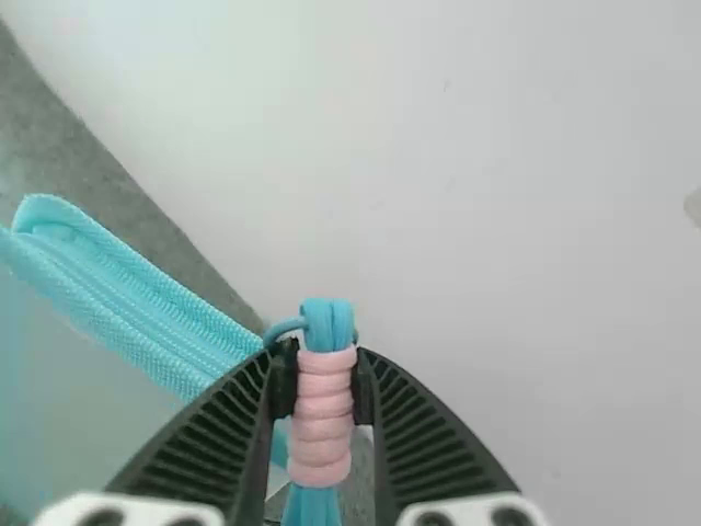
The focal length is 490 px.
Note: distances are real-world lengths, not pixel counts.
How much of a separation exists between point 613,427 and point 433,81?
0.33m

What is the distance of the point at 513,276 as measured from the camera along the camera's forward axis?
1.352ft

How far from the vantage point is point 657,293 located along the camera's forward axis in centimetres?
38.2

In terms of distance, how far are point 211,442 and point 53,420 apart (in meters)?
0.32

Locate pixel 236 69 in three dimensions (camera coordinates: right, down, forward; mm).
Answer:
(-113, -176, 449)

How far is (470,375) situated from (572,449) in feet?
0.37

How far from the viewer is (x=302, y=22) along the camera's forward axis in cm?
41.1

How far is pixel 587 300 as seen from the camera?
1.307ft

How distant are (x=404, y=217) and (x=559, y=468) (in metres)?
0.28

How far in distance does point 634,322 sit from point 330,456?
347 mm

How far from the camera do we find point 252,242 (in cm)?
49.6

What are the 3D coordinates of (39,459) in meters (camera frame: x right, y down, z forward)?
(-0.210, 0.128, 0.322)

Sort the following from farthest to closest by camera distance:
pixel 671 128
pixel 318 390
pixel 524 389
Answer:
pixel 524 389 > pixel 671 128 > pixel 318 390

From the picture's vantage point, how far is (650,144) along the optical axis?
0.36 metres

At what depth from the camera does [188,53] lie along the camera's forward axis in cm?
46.5

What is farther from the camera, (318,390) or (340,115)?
(340,115)

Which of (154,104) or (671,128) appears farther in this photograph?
(154,104)

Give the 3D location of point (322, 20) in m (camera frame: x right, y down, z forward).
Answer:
(-0.031, -0.199, 0.406)

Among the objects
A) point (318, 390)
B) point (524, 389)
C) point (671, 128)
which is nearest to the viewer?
point (318, 390)

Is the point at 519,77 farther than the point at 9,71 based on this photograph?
No

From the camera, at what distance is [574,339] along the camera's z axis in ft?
1.35

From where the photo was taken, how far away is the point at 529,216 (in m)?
0.40

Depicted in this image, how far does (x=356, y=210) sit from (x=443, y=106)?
0.381 ft
